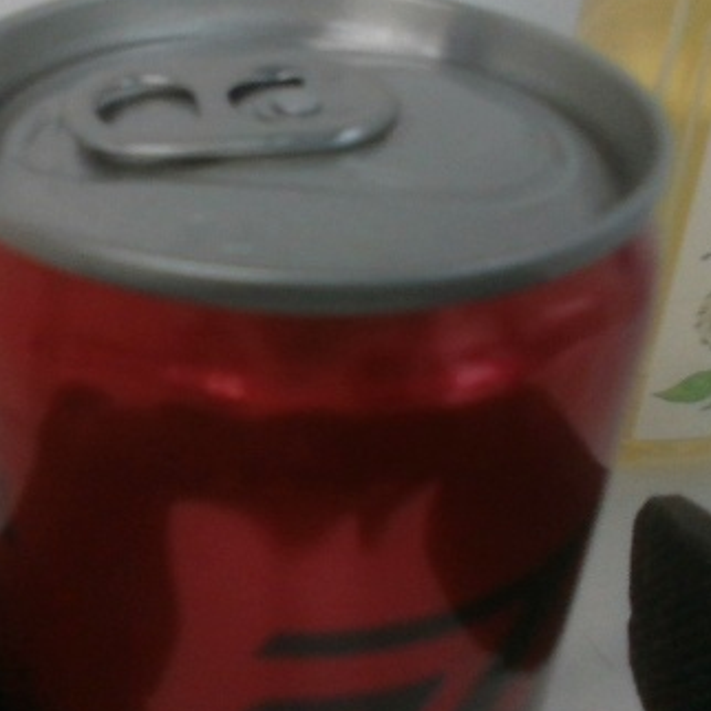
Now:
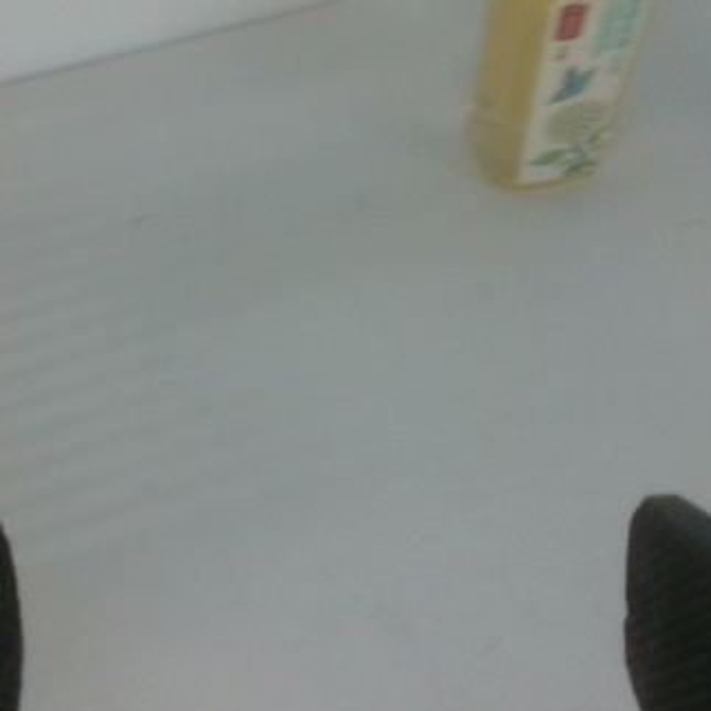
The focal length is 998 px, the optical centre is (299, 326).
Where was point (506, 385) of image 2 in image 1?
out of view
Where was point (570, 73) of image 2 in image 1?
out of view
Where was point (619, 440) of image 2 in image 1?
out of view
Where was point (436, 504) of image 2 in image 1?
out of view
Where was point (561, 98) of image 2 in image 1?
out of view
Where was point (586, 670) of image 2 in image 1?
out of view
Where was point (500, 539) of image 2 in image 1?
out of view
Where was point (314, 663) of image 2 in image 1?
out of view
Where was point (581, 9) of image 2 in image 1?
out of view
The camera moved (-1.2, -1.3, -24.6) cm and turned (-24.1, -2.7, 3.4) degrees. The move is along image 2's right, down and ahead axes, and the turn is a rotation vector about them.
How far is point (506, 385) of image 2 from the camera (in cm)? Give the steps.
Same point in image 1: out of view, so can't triangulate
Depth by eye ≈ 44.4 cm
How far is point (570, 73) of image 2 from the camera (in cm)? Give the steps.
Same point in image 1: out of view, so can't triangulate
Depth by eye ≈ 42.5 cm
